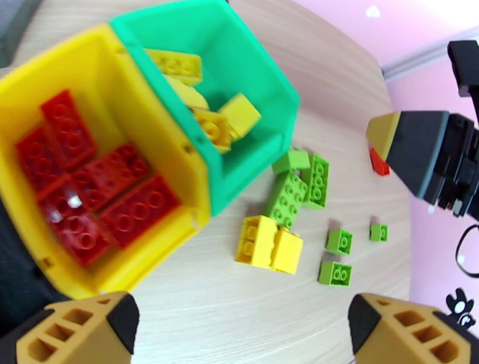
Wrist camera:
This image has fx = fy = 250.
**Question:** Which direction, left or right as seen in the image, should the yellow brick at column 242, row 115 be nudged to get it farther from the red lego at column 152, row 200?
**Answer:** right

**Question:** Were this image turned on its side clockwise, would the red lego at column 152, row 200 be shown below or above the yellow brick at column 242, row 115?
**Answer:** above

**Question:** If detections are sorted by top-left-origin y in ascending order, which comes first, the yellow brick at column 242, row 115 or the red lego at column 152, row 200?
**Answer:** the yellow brick

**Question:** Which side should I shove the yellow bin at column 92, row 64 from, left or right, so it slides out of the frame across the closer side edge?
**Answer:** right

